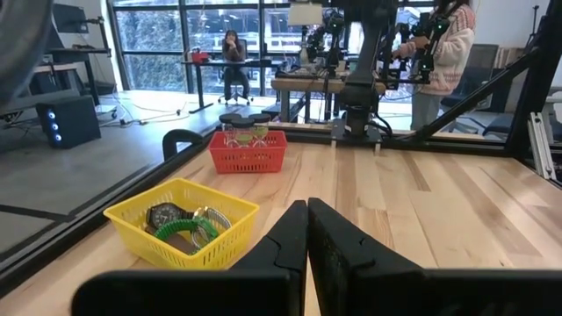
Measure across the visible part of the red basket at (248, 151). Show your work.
Physical size: about 13.8 cm
Opposite edges: (211, 152), (284, 151)
Size in pixels = sqrt((284 - 211)^2 + (152 - 151)^2) = 73 px
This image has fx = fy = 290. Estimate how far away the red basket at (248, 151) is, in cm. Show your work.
Distance = focal length * physical size / size in pixels = 290 * 13.8 / 73 = 54.8 cm
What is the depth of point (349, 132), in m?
0.731
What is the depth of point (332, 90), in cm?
188.5
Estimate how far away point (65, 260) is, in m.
0.337
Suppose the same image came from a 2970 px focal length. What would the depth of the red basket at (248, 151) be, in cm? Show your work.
Distance = focal length * physical size / size in pixels = 2970 * 13.8 / 73 = 561.5 cm
